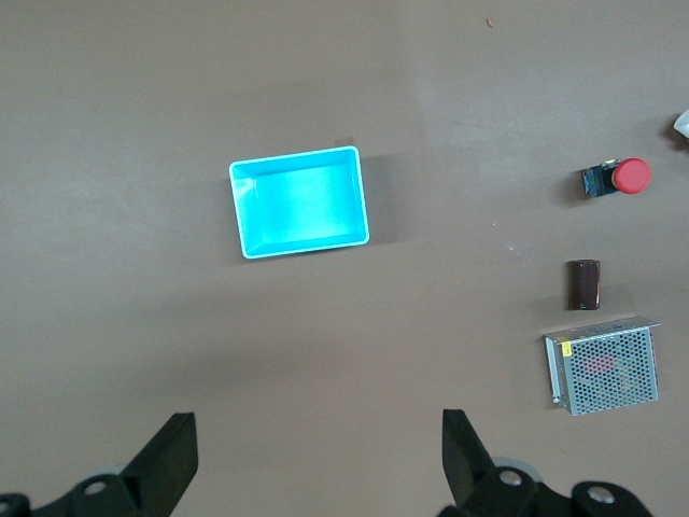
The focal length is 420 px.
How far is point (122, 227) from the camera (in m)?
0.539
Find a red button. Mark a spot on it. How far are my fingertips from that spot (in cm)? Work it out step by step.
Where the fingertips would meet: at (321, 421), depth ≈ 16.4 cm
Red button: at (632, 175), depth ≈ 44.9 cm
Ahead = object depth − fingertip depth = 44.9 − 16.4 = 28.5 cm
Right of the fingertips ≈ 32.0 cm
Down from the fingertips ≈ -15.8 cm
Straight-line distance = √(ahead² + right² + down²) = √(28.5² + 32.0² + (-15.8)²) = 45.7 cm
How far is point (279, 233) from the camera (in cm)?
53.6
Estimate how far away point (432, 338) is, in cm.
55.2
